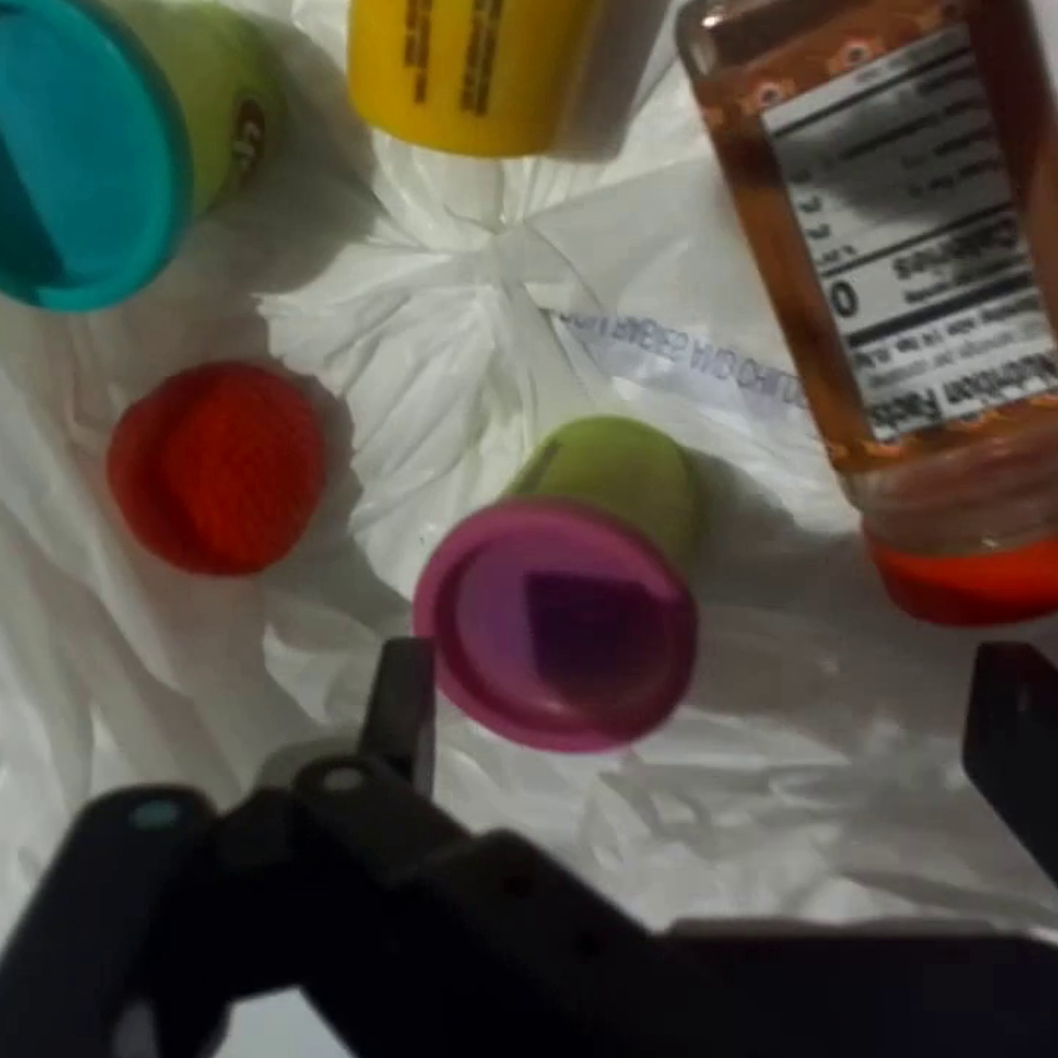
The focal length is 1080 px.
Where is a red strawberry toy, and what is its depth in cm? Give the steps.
Location: (221, 469)
Endpoints: (106, 468), (326, 468)
Apparent span = 326 - 106 = 220 px
Physical span ≈ 4.5 cm
Distance from the camera = focal length · physical span / apparent span = 1080 · 4.5 / 220 = 22.1 cm
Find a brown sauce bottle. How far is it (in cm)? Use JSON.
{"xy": [919, 265], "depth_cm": 15.2}
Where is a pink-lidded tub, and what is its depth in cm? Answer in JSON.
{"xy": [559, 625], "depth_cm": 17.8}
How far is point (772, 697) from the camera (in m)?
0.210
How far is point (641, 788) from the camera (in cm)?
21.8
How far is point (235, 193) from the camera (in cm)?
21.5
